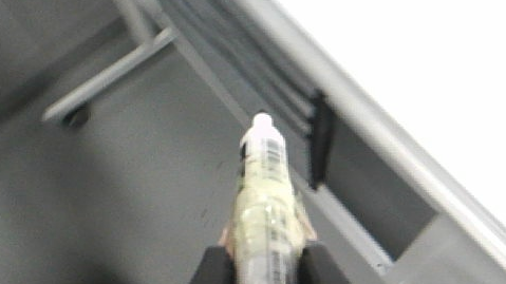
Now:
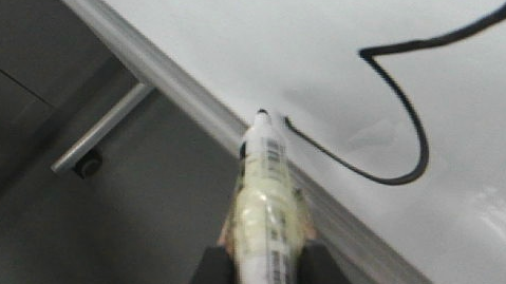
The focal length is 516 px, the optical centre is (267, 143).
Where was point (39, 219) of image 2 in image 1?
[22, 162]
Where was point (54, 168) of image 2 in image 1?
[44, 115]
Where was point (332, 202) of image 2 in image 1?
[352, 81]
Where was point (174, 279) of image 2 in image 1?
[147, 229]
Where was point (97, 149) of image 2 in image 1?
[86, 104]
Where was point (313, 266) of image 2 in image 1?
on the gripper
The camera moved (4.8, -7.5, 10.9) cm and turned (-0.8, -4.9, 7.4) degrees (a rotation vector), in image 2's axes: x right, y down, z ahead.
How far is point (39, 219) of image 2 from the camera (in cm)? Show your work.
Same point in image 1: (22, 162)
Lens distortion: small
Without the rotation = (22, 162) rotated by (0.8, 4.9, -7.4) degrees = (78, 182)
Shift in x = 78 - 39 = 39 px
Pixels from centre = 78 - 267 = -189 px
Depth = (focal length * move right - pixels from centre * move ahead) / shift = (516 * 4.8 - (-189) * 10.9) / 39 = (2476.8 - (-2060.1)) / 39 = 4536.9 / 39 = 116.3 cm
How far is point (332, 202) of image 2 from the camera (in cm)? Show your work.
Same point in image 1: (352, 81)
Lens distortion: small
Without the rotation = (352, 81) rotated by (0.8, 4.9, -7.4) degrees = (389, 59)
Shift in y = 59 - 202 = -143 px
Pixels from centre = 59 - 143 = -84 px
Depth = (focal length * move down - pixels from centre * move ahead) / shift = (516 * (-7.5) - (-84) * 10.9) / (-143) = (-3870 - (-915.6)) / (-143) = -2954.4 / (-143) = 20.7 cm
